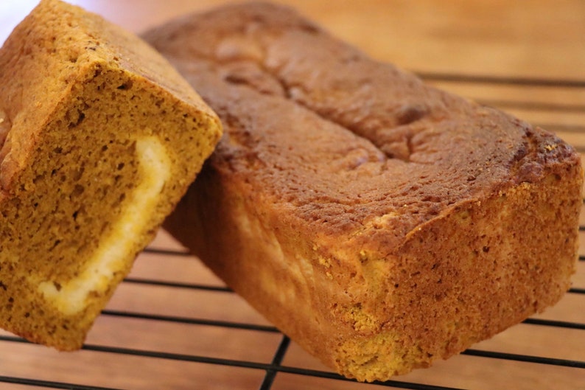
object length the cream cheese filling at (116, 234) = 0.07 m
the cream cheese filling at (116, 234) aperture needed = 0.01 m
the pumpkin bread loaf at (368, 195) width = 0.09 m
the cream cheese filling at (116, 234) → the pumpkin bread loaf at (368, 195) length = 0.09 m
